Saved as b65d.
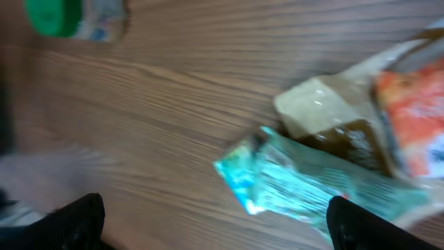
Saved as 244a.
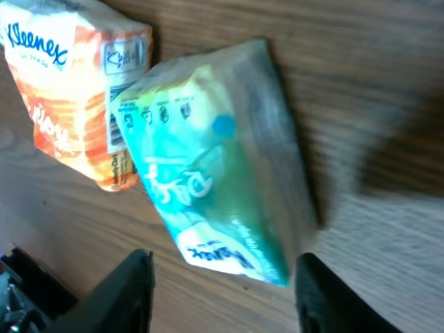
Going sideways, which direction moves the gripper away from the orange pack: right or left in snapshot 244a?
right
